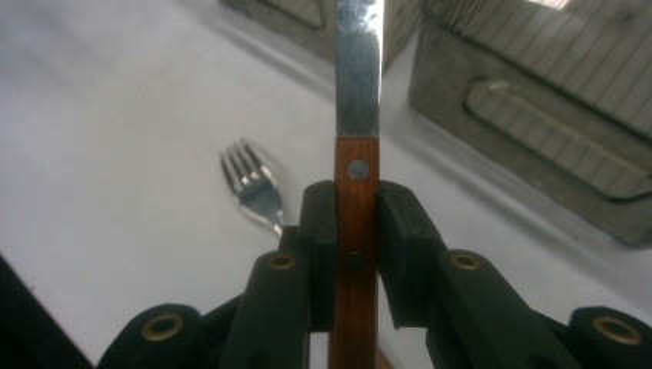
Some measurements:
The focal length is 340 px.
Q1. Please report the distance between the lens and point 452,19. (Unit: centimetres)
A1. 14.2 cm

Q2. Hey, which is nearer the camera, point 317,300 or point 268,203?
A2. Point 317,300

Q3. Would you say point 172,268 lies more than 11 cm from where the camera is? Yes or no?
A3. Yes

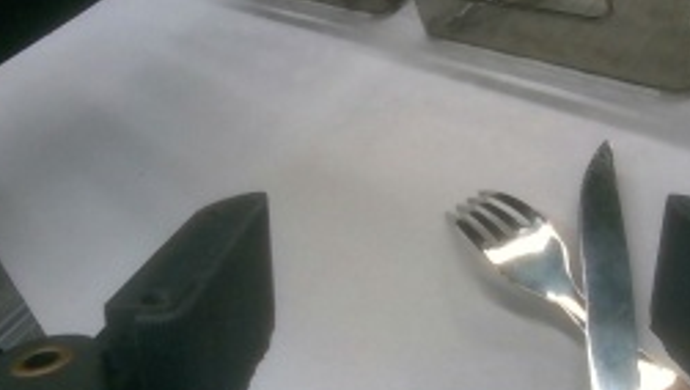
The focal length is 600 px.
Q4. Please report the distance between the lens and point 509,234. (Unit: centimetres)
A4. 20.3 cm

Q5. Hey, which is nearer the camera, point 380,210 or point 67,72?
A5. Point 380,210

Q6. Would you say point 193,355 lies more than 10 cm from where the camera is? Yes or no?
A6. No

